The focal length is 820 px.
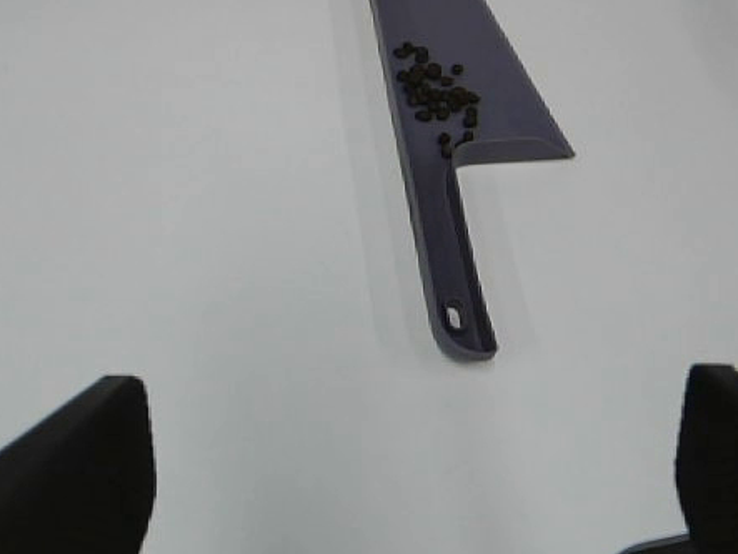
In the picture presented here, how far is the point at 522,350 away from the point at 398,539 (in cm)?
10.1

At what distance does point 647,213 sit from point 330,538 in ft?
0.751

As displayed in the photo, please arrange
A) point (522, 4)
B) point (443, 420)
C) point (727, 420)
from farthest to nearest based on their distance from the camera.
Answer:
point (522, 4), point (443, 420), point (727, 420)

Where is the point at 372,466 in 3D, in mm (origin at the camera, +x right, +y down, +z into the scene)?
(2, 79, 353)

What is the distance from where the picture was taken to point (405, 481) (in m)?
0.349

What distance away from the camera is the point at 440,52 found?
1.575ft

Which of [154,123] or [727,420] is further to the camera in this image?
[154,123]

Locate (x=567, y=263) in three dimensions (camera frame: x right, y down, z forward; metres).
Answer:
(0.099, -0.007, 0.408)

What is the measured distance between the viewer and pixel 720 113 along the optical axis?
0.468 metres

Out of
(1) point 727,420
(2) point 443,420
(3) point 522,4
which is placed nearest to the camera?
(1) point 727,420

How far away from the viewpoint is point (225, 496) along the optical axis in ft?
1.133

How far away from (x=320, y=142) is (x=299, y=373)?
0.139 meters

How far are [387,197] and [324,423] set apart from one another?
0.128 m

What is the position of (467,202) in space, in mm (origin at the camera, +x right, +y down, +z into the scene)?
(51, -39, 425)

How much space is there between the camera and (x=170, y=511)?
1.122ft

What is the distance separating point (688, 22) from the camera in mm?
508

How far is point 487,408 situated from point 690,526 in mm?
249

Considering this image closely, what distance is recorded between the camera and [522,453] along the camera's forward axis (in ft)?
1.166

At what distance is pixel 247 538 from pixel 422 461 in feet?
0.249

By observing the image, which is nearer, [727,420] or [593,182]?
[727,420]

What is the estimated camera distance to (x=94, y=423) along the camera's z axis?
4.09 inches

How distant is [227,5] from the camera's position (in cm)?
50.3
